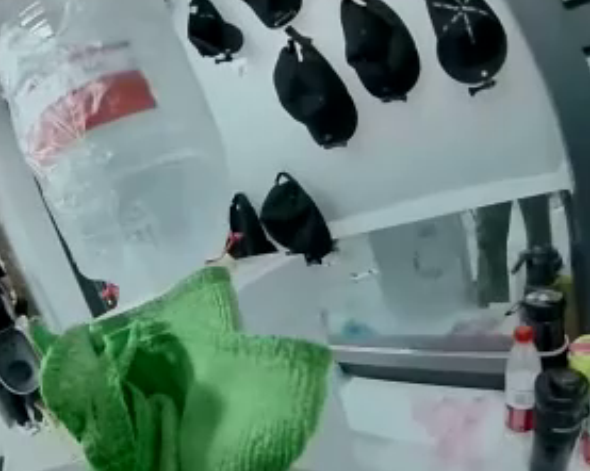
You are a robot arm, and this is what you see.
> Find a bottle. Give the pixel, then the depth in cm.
(x=109, y=116), 30.9 centimetres
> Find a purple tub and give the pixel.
not in this picture
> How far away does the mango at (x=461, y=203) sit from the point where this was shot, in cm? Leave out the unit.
mango not found
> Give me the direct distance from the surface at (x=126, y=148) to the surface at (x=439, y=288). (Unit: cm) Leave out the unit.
79.8
